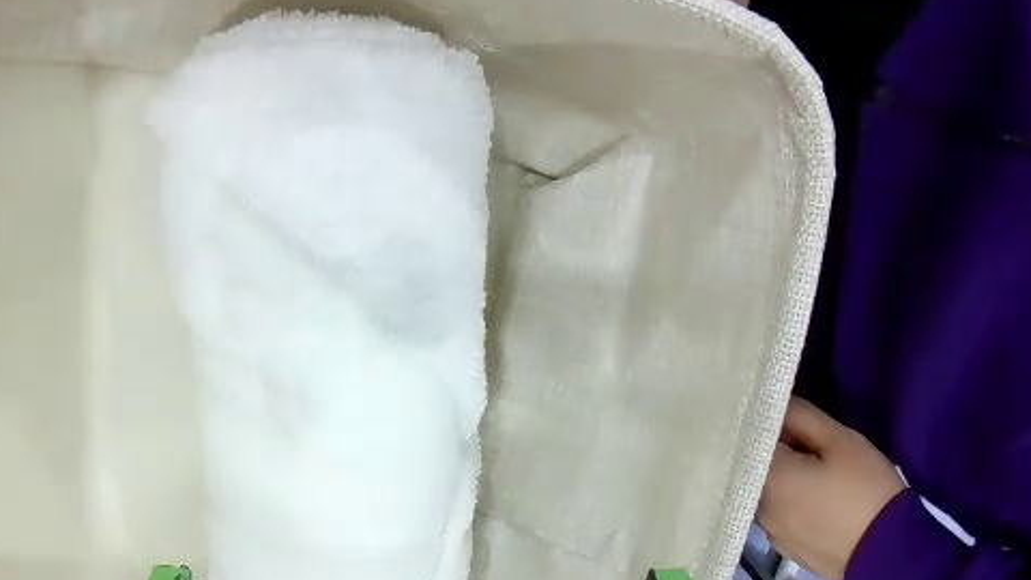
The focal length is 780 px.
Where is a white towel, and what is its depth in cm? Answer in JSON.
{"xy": [325, 361], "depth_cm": 18.2}
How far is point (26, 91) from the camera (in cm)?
19.9
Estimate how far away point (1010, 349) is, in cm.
29.4
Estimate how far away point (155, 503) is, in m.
0.257
